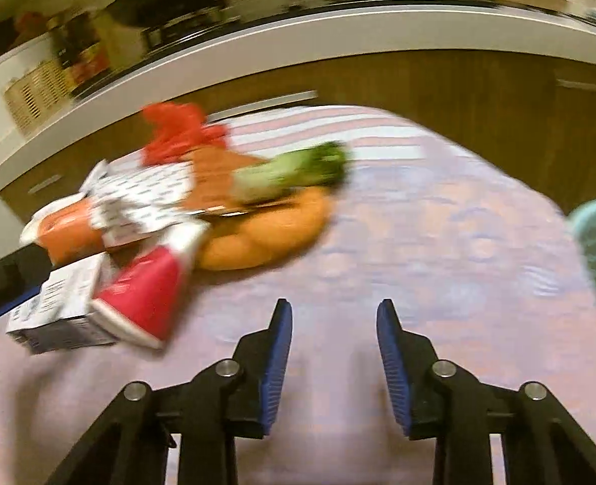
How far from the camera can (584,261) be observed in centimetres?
14.9

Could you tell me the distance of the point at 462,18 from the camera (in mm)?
258

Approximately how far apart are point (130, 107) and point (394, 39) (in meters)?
0.359

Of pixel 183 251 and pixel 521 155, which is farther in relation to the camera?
pixel 521 155

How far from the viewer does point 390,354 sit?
9.2 cm

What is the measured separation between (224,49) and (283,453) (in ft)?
1.269

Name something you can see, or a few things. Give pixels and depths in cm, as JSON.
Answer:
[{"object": "green scrap", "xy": [292, 170], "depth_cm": 19.9}, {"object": "red cup", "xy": [146, 296], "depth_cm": 15.8}, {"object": "white counter", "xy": [388, 29], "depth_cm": 28.4}]

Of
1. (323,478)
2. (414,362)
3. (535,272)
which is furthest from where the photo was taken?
(535,272)

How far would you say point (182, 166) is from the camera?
23.2cm

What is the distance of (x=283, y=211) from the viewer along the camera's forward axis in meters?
0.193

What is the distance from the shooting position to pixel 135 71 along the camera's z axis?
1.241 feet

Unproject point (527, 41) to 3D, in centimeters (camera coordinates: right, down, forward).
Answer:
(28.5, -26.3, 25.5)

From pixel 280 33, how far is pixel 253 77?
6.8cm

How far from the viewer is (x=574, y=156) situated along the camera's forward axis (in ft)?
1.240

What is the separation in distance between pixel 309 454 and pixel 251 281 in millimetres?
114

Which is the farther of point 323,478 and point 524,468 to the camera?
point 323,478

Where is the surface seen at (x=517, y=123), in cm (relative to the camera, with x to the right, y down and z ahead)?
(32.5, -18.2, 36.0)

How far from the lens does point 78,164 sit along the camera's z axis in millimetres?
445
